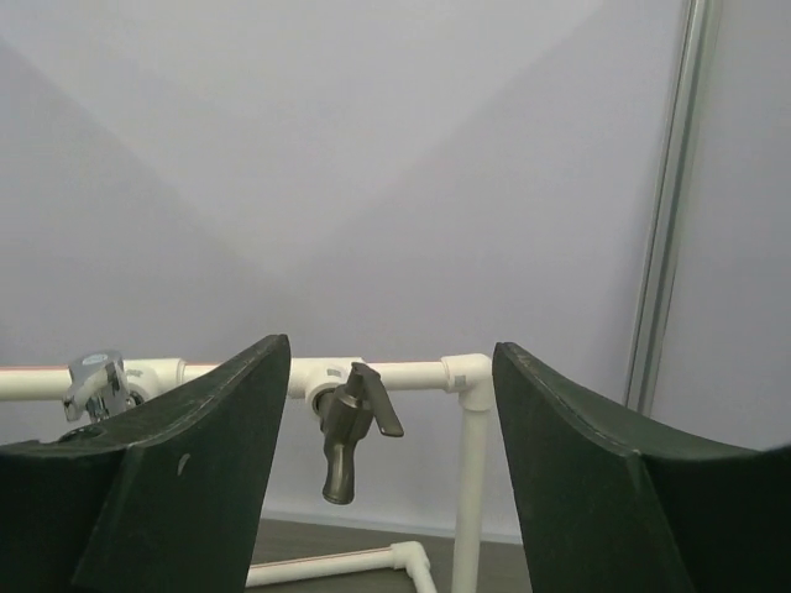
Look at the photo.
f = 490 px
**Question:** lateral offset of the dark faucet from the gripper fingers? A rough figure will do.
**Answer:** 2 centimeters to the left.

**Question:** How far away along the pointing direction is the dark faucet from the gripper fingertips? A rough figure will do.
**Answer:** 6 centimeters.

